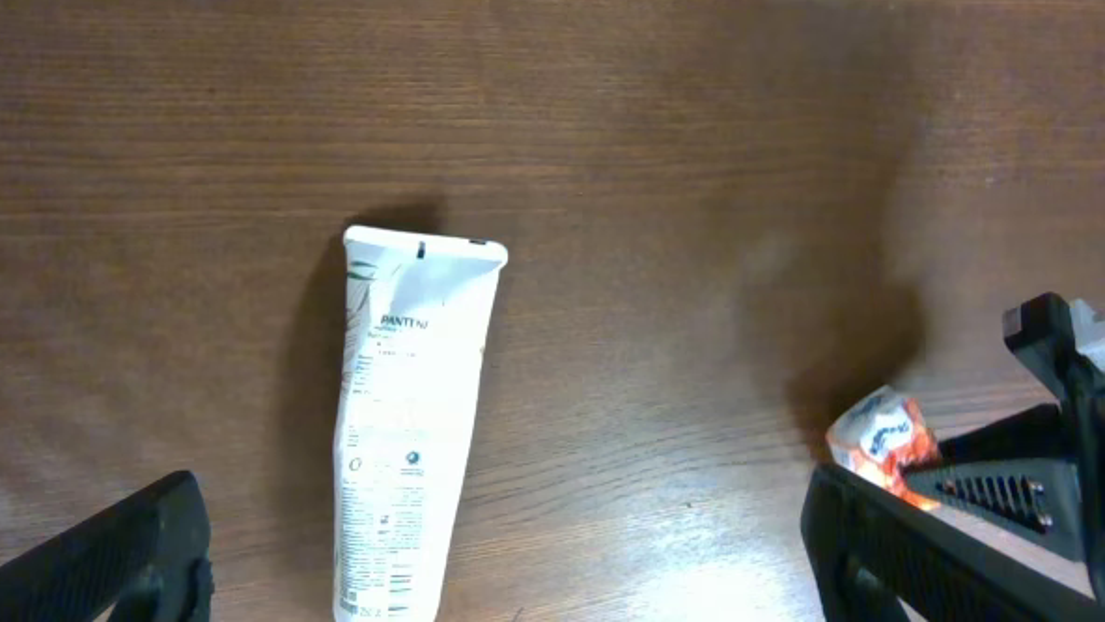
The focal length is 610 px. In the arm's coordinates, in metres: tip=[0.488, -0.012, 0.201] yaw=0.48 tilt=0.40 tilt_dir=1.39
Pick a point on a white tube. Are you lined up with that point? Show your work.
White tube: at (422, 277)
Going straight down, the gripper lands at: (404, 309)
Offset right in the image ≈ 0.008 m
Offset up in the image ≈ 0.014 m
Image right, in the arm's axes = (cos(yaw), sin(yaw)) = (cos(0.48), sin(0.48)) = (0.887, 0.462)
Image up, in the arm's axes = (-sin(yaw), cos(yaw)) = (-0.462, 0.887)
Move = offset right * image right + offset up * image up = 0.008 * (0.887, 0.462) + 0.014 * (-0.462, 0.887) = (0.001, 0.016) m
New position = tip + move = (0.488, -0.012) + (0.001, 0.016) = (0.489, 0.004) m
Length of the move = sqrt(0.001^2 + 0.016^2) = 0.016 m
Lined up (within 0.02 m)? 0.016 < 0.02, so yes
